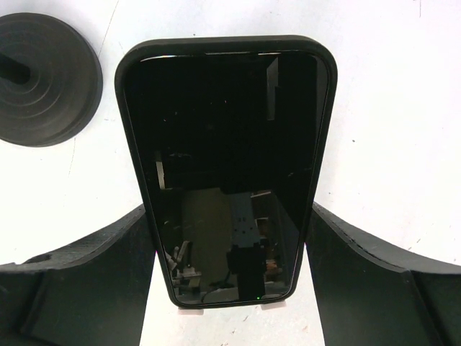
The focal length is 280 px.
(1) Determine whether the phone is narrower than 40 mm. (Y/N)
Solution: N.
(2) If I'm looking through this camera, how far away is the black stand located at (50,68)? [mm]
Solution: 230
(3) i need the depth for the phone
[mm]
Solution: 102
